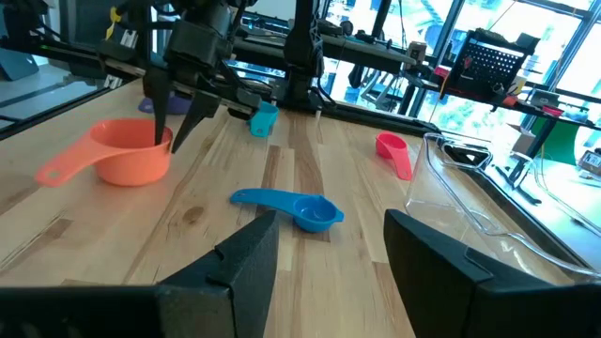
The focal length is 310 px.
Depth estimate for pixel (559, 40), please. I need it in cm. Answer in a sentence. Pixel (559, 40) lies at roughly 301.7 cm from the camera.
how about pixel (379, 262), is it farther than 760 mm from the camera no
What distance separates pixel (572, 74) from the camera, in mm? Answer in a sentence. Relative to the camera, pixel (572, 74) sits at a depth of 3084 mm.
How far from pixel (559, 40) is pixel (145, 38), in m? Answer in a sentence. The distance from pixel (145, 38) to pixel (559, 40) is 3.970 m.
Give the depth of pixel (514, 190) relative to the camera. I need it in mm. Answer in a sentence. Seen from the camera, pixel (514, 190) lies at a depth of 557 mm.
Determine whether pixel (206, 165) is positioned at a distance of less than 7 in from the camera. no
